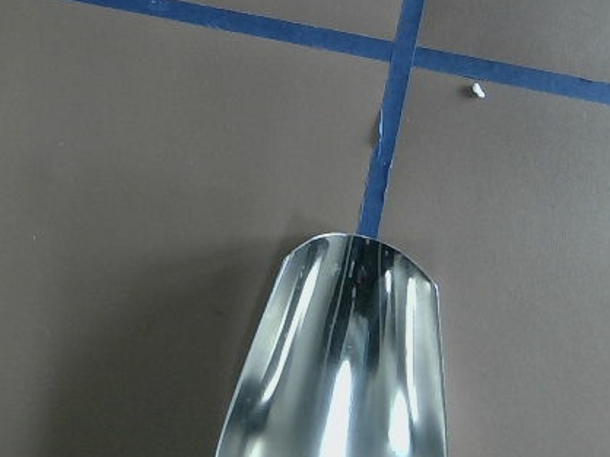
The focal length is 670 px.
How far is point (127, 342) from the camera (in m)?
0.320
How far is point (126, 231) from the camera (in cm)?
32.2
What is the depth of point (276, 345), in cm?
29.5
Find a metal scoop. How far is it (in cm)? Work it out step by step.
Position in the image: (337, 402)
Opposite edges: (247, 359), (441, 359)
Size in the image = 441 - 247 = 194 px
Physical size ≈ 8.8 cm
Depth = focal length × physical size / size in the image = 670 × 8.8 / 194 = 30.4 cm
